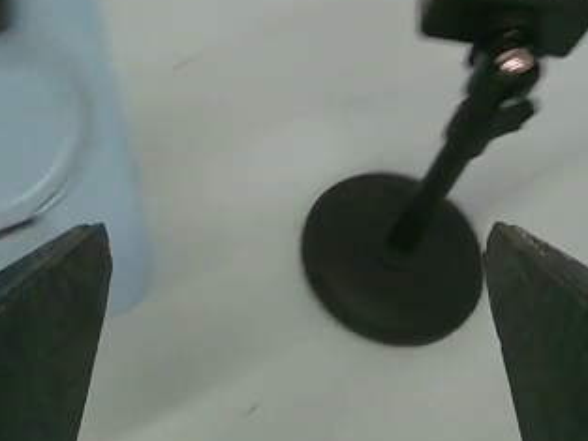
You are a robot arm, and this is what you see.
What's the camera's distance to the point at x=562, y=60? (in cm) Depth: 56.8 centimeters.
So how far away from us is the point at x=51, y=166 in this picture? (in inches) Looks like 7.8 inches.
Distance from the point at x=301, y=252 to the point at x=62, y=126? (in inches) roughly 10.0 inches
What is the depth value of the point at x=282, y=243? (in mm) 439 millimeters.
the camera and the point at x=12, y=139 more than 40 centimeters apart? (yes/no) No.
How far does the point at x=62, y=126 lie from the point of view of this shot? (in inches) That's 7.7 inches.
